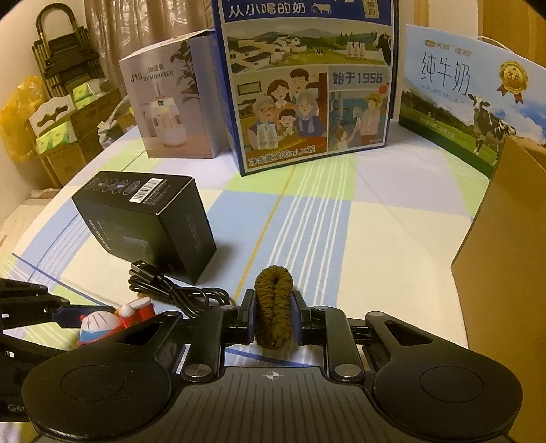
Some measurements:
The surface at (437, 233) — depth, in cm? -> Roughly 21.4 centimetres
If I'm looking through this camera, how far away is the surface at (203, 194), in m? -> Roughly 0.290 metres
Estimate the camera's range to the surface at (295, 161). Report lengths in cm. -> Roughly 31.5 centimetres
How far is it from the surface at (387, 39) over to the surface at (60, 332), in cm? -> Roughly 48.5 centimetres
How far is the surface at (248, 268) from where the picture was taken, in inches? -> Roughly 8.3 inches
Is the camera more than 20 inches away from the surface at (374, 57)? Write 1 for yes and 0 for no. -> 0
